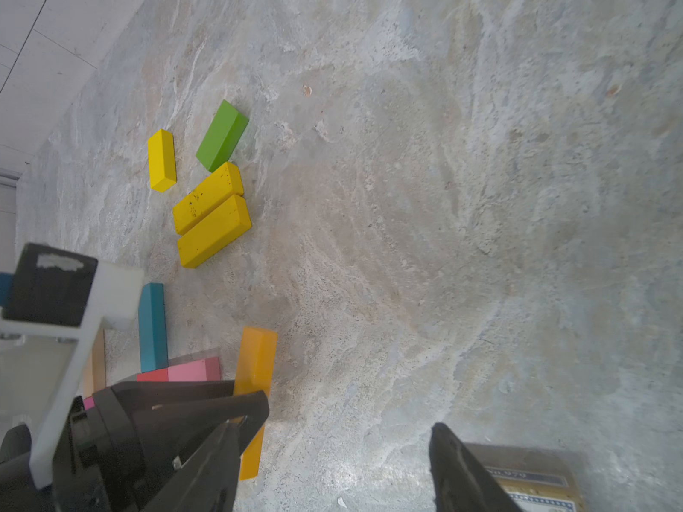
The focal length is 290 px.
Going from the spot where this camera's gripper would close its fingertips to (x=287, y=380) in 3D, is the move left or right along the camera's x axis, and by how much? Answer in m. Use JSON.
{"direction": "left", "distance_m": 0.041}

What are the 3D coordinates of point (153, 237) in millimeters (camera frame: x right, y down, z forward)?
(-233, -21, 347)

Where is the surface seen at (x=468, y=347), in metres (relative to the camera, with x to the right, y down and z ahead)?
(0.075, 0.051, 0.172)

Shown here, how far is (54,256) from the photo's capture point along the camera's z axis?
4.64 inches

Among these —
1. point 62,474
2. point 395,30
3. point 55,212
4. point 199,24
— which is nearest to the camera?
point 62,474

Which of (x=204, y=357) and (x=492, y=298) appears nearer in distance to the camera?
(x=492, y=298)

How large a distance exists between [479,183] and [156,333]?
13.18 inches

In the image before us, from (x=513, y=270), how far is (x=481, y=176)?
0.184ft

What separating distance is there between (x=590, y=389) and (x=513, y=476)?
0.188ft

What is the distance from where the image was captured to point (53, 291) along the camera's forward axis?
0.12 m

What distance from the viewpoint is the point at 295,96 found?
259 millimetres

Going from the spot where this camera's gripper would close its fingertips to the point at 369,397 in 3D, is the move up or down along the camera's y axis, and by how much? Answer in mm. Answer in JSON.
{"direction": "down", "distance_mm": 37}

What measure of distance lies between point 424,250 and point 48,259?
7.59 inches

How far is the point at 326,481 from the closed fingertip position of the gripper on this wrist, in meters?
0.15

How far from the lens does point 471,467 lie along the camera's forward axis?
7.2 cm

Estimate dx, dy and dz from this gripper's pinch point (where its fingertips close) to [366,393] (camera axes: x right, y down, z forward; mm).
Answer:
(20, 34, 105)

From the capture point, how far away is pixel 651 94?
0.493 ft

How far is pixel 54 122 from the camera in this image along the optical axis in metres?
0.54

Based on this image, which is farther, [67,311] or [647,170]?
[647,170]

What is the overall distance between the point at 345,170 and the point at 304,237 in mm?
59

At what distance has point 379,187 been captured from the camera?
21.1 centimetres

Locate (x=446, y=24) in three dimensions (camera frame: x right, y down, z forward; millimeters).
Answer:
(69, -143, 202)

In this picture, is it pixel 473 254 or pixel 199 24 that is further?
pixel 199 24

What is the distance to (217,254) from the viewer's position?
286 millimetres

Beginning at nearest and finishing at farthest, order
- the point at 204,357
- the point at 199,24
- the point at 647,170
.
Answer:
the point at 647,170 → the point at 204,357 → the point at 199,24

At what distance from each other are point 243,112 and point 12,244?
0.78m

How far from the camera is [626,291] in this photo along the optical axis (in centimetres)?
14.4
